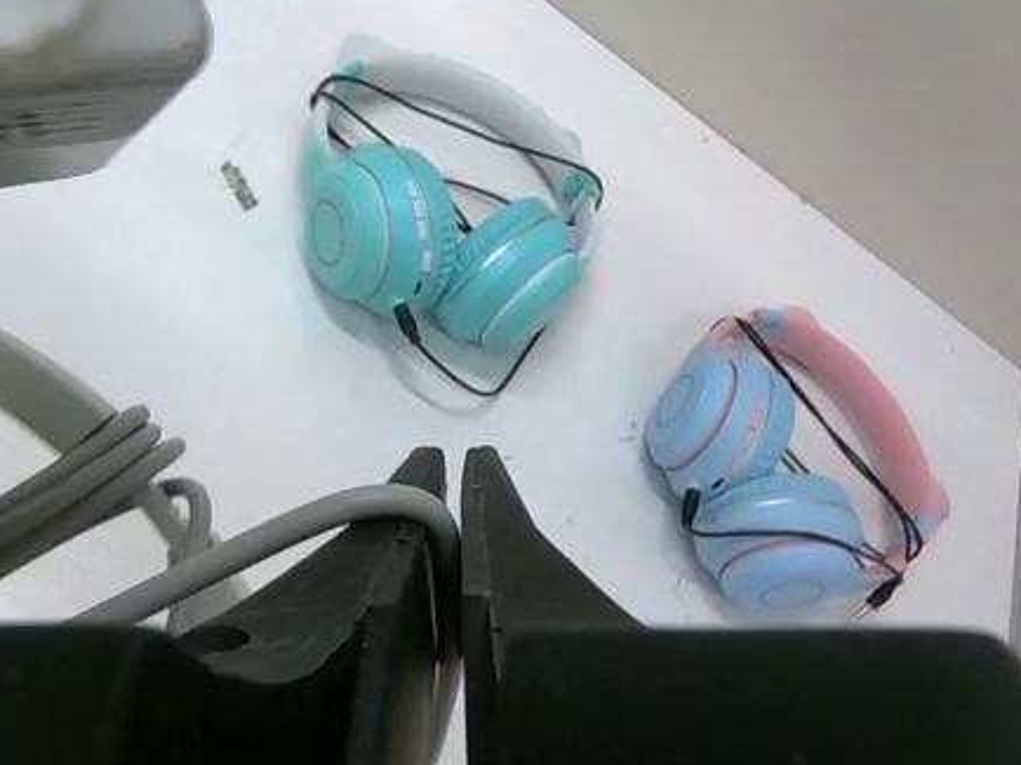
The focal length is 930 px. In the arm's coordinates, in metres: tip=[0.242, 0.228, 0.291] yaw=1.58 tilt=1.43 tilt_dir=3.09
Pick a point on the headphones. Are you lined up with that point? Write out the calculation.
Headphones: pixel (784, 547)
Where the gripper would land if lowered vertically: (201, 726)
Gap right in the image ≈ 0.259 m
Gap up in the image ≈ 0.095 m
Image right, in the arm's axes = (cos(yaw), sin(yaw)) = (cos(1.58), sin(1.58)) = (-0.009, 1.000)
Image up, in the arm's axes = (-sin(yaw), cos(yaw)) = (-1.000, -0.009)
Move = gap right × image right + gap up × image up = 0.259 × (-0.009, 1.000) + 0.095 × (-1.000, -0.009) = (-0.097, 0.258) m
Target = tip + move = (0.242, 0.228) + (-0.097, 0.258) = (0.145, 0.486) m
Length of the move = √((-0.097)² + 0.258²) = 0.276 m
Lined up (within 0.02 m)? 0.276 ≥ 0.02, so no
